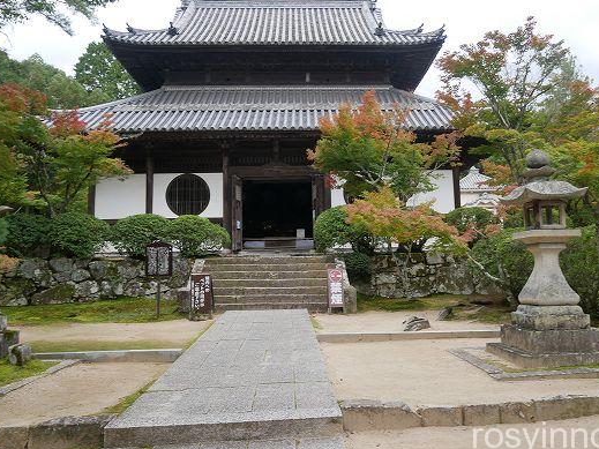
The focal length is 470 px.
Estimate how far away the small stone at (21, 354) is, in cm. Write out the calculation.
Endpoints: (8, 354), (31, 354)
True span ≈ 30.0 cm
Span in pixels = 31 − 8 = 23 px
Depth = focal length × true span ÷ span in pixels = 470 × 30.0 ÷ 23 = 613.0 cm
